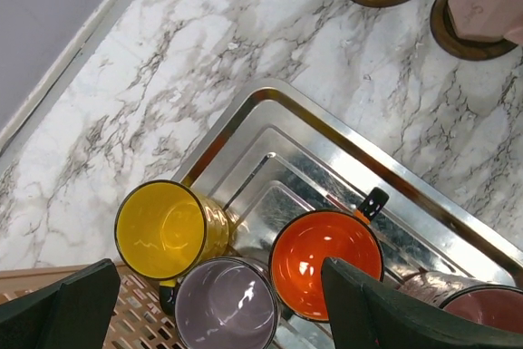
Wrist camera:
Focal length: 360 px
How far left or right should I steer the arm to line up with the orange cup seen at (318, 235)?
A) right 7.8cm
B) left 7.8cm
A)
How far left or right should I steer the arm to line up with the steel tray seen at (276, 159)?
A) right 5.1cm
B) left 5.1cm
A)
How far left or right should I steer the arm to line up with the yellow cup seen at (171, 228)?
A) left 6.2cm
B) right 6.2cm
A)
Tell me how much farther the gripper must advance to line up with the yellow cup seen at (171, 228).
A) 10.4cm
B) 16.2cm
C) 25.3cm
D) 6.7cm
B)
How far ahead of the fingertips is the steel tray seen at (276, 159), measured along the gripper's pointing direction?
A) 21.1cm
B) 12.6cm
A)
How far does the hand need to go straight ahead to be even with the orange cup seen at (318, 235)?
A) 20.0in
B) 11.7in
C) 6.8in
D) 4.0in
D)
